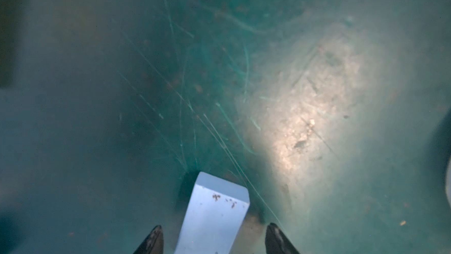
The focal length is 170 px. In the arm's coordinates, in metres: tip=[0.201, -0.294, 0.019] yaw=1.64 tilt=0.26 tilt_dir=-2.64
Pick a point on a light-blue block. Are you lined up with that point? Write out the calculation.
Light-blue block: pixel (218, 205)
Spot straight below the gripper: (212, 232)
Gap right in the picture ~ 0.003 m
Gap up in the picture ~ 0.018 m
Picture right, in the arm's axes = (cos(yaw), sin(yaw)) = (cos(1.64), sin(1.64)) = (-0.069, 0.998)
Picture up, in the arm's axes = (-sin(yaw), cos(yaw)) = (-0.998, -0.069)
Move = gap right * picture right + gap up * picture up = 0.003 * (-0.069, 0.998) + 0.018 * (-0.998, -0.069) = (-0.018, 0.002) m
Target = tip + move = (0.201, -0.294) + (-0.018, 0.002) = (0.183, -0.292) m
Distance to move = sqrt((-0.018)**2 + 0.002**2) = 0.018 m
Lined up (within 0.02 m)? 0.018 < 0.02, so yes
